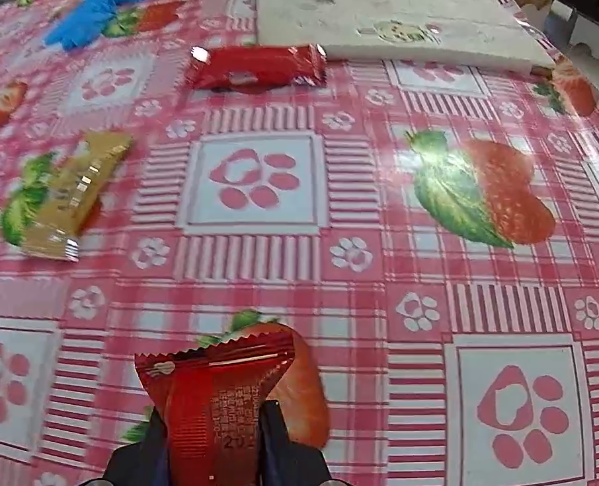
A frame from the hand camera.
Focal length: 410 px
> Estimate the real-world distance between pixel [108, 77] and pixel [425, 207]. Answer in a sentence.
The segment joining pixel [108, 77] and pixel [425, 207] has a length of 10.2 in.
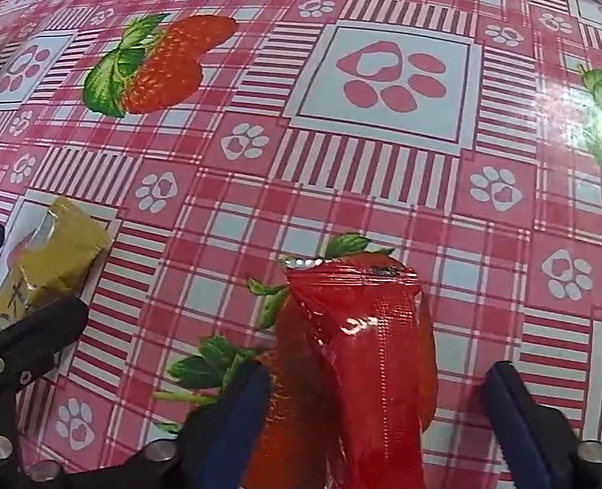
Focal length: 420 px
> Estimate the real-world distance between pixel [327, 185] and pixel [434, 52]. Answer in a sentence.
The segment joining pixel [327, 185] and pixel [434, 52] has a length of 3.3 in.
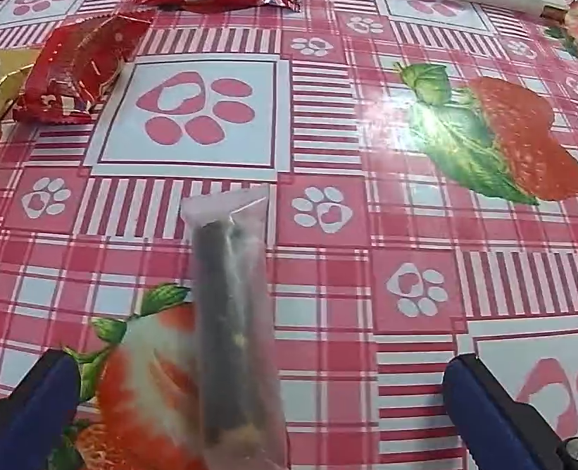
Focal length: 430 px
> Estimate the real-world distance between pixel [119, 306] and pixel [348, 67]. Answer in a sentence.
The segment joining pixel [119, 306] and pixel [348, 67] has a length of 5.4 in.
